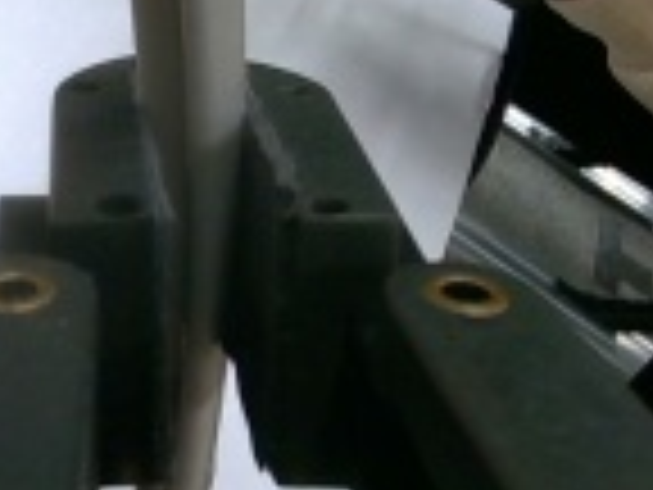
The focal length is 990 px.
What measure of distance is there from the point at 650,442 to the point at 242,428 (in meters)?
0.309

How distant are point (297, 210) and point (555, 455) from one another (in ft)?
0.102

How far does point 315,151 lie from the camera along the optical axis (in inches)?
3.80

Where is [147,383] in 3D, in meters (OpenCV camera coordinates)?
(-0.016, 0.012, 0.088)

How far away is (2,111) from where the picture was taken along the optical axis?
390 millimetres

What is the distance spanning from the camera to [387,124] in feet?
1.765

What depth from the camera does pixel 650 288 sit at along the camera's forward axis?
1.983m

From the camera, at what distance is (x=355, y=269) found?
0.087 m

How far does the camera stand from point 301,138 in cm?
9.9

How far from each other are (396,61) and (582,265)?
1.389 meters

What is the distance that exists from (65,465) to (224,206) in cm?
4.7

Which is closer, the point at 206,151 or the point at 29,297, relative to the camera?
the point at 29,297

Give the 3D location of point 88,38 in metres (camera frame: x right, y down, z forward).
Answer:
(-0.111, -0.097, 0.448)

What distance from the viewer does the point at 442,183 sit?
53.4 centimetres

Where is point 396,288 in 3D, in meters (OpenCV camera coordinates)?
(0.005, 0.004, 0.083)

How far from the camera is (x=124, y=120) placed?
0.101m

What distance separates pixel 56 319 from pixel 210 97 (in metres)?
0.033

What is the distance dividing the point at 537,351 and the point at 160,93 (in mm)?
44

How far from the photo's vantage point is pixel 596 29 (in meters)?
0.532
